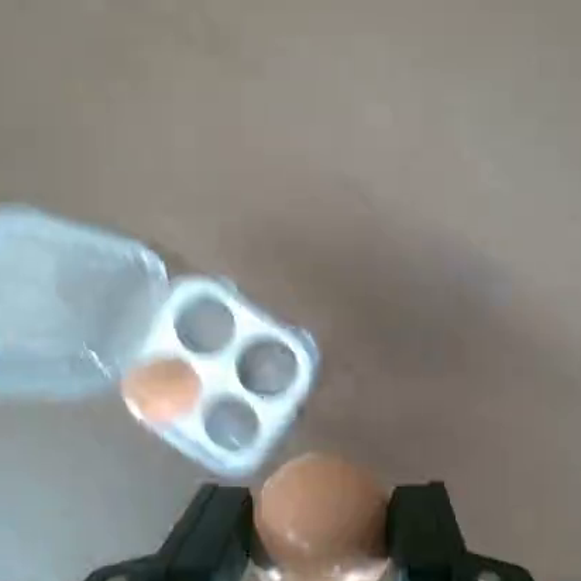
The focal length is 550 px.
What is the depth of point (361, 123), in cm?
32.9
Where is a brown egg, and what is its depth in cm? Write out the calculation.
Position in the image: (161, 391)
Edge pixels: (127, 405), (196, 376)
Size in the image = sqrt((196 - 127)^2 + (405 - 376)^2) = 75 px
True size: about 4.3 cm
Depth = focal length * true size / size in the image = 550 * 4.3 / 75 = 31.5 cm
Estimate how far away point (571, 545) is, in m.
0.363
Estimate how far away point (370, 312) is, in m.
0.351
